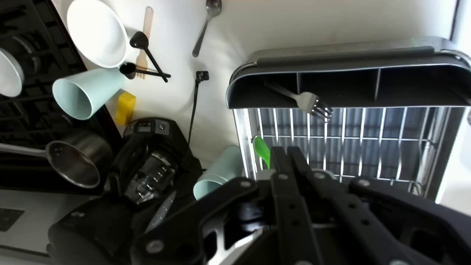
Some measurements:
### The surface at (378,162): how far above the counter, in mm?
47 millimeters

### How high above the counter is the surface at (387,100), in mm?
147 millimeters

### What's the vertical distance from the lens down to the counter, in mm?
490 millimeters

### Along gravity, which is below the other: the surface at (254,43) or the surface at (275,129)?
the surface at (254,43)

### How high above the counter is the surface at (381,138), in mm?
48 millimeters

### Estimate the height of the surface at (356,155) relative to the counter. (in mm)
46 millimeters

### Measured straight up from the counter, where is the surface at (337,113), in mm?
40 millimeters

